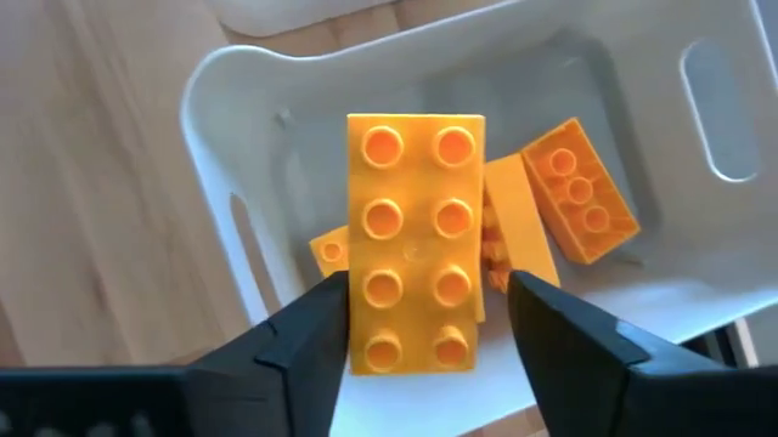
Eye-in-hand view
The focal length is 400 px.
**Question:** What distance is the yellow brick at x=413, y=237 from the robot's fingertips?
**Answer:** Distance is 2.1 cm.

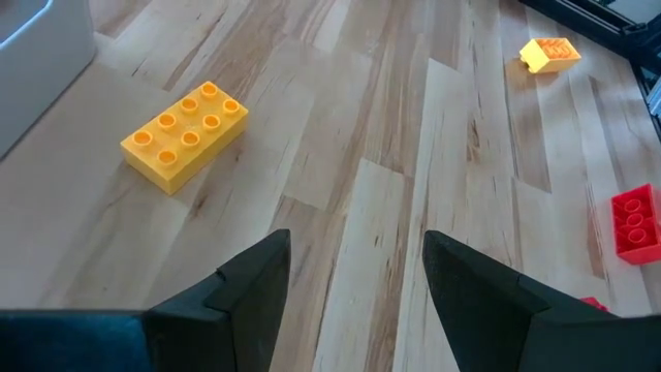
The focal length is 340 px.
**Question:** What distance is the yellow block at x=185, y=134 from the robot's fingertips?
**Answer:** Distance is 12.0 cm.

